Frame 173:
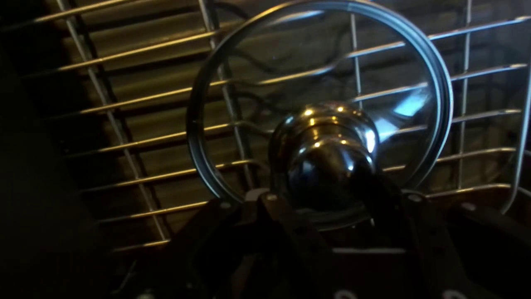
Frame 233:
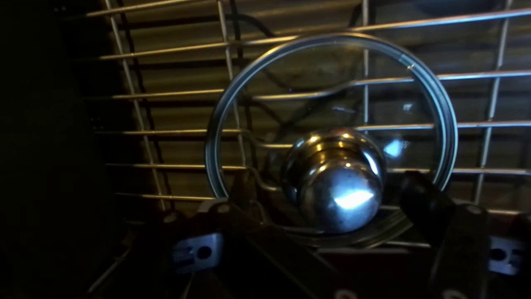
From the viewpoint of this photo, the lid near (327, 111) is 8.8 inches away.
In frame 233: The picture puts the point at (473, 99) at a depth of 7.7 inches.
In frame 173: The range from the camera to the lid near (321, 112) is 6.4 inches.
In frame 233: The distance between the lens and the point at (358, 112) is 8.5 inches.
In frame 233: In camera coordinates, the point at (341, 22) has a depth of 7.8 inches.
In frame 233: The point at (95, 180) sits 10.3 inches from the camera.
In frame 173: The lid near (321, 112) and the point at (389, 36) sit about 3.7 inches from each other.
